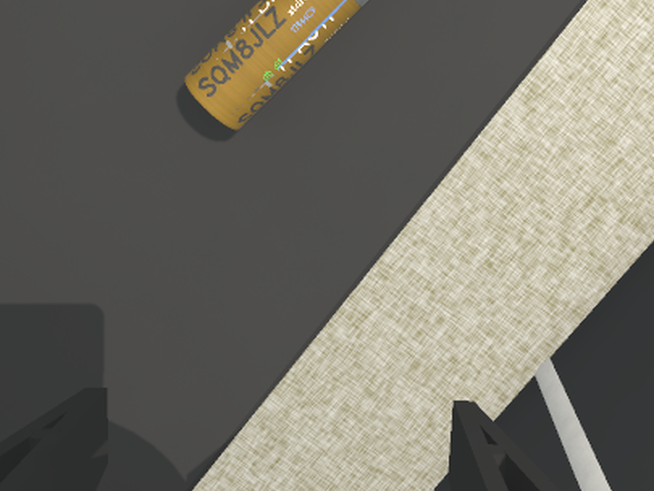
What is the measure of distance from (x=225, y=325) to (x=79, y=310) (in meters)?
0.047

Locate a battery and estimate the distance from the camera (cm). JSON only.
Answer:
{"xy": [299, 15], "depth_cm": 20.8}

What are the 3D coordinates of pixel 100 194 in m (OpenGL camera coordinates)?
(-0.069, 0.016, -0.249)

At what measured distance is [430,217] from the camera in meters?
0.925

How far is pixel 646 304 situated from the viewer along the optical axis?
84.0 centimetres

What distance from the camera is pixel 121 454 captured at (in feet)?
0.898

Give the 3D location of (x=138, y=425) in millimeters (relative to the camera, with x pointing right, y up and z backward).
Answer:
(-61, -58, -270)

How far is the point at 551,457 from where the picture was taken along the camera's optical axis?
2.700 feet

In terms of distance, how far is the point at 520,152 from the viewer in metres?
0.895

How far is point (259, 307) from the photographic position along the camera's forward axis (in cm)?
25.5

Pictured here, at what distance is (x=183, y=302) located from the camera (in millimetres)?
257

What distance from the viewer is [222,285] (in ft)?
0.834
